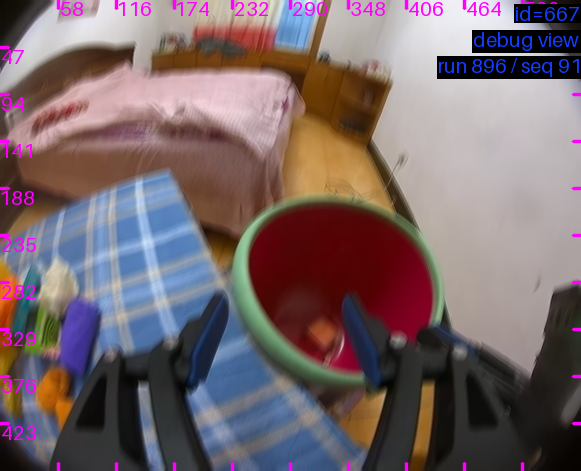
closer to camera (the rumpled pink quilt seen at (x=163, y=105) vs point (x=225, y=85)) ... the rumpled pink quilt seen at (x=163, y=105)
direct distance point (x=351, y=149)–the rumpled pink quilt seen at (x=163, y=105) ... 73.5 in
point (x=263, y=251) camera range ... 10.2 in
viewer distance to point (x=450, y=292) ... 31.9 in
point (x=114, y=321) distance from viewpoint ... 6.1 in
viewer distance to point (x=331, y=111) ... 91.8 in
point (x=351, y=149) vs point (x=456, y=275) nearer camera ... point (x=456, y=275)
